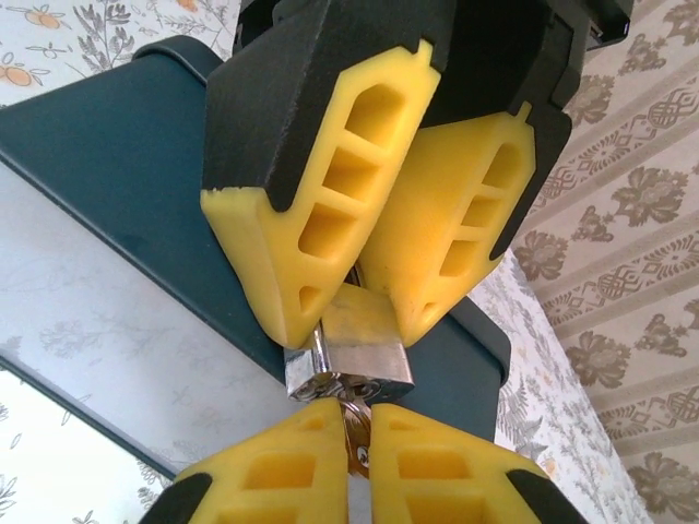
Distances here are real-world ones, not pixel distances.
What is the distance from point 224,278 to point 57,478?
128 mm

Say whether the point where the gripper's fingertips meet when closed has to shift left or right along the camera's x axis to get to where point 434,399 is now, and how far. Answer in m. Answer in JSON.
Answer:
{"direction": "right", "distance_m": 0.023}

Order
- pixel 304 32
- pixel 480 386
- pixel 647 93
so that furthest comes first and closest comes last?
pixel 647 93 > pixel 480 386 > pixel 304 32

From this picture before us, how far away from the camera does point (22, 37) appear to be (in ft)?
0.811

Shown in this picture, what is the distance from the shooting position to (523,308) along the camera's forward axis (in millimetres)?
494

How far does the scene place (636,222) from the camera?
474 millimetres

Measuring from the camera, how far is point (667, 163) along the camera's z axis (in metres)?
0.453

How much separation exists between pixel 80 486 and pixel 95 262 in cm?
12.4

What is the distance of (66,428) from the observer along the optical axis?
17.0 centimetres

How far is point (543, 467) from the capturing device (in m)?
0.364

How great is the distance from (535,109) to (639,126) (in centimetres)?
48.5

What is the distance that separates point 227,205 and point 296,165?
20 mm

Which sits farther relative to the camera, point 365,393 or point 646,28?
point 646,28

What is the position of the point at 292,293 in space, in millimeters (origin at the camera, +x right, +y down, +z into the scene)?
(-12, 6, 85)

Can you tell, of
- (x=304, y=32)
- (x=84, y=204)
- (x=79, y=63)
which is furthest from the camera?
(x=79, y=63)

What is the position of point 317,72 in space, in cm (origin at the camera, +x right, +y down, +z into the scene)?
(-0.6, -3.0, 6.7)

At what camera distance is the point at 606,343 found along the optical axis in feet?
1.619

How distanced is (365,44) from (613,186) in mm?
520

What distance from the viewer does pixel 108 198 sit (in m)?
0.095

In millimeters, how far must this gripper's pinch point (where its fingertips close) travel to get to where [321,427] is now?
15

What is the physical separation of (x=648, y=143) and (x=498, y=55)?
48.1cm

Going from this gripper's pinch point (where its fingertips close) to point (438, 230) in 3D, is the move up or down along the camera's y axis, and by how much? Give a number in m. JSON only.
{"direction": "up", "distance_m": 0.043}

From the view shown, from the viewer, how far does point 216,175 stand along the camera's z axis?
3.60 inches

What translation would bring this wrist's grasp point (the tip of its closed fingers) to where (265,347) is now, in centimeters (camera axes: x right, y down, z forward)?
(-2.1, -1.6, 0.6)

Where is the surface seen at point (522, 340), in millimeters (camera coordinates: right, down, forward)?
(181, 84, 454)

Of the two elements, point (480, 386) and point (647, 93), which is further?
point (647, 93)

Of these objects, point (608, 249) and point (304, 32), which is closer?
point (304, 32)
